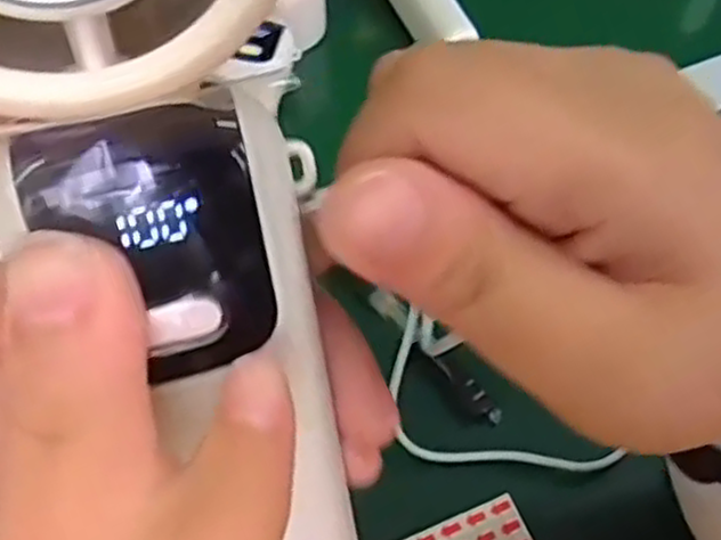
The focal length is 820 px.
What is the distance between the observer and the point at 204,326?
4.85 inches

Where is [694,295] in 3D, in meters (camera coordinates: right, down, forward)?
(0.052, 0.004, 0.124)

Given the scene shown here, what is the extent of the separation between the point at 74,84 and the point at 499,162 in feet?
0.202

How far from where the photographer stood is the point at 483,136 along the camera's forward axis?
12.2 cm

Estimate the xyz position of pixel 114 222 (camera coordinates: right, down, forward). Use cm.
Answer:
(-3.3, -0.7, 11.4)

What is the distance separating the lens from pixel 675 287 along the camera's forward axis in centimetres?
12.5

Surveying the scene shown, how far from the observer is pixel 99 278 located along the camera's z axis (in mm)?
108

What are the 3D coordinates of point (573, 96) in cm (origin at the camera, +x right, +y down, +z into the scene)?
(3.2, -2.6, 12.0)

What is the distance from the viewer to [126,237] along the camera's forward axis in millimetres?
115

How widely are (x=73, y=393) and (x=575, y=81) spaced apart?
83 millimetres

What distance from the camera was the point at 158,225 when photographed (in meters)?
0.116

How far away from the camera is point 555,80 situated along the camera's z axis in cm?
12.2

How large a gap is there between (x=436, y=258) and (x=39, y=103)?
6.0 cm

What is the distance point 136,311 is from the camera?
11.3cm

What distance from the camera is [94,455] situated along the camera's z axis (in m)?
0.107
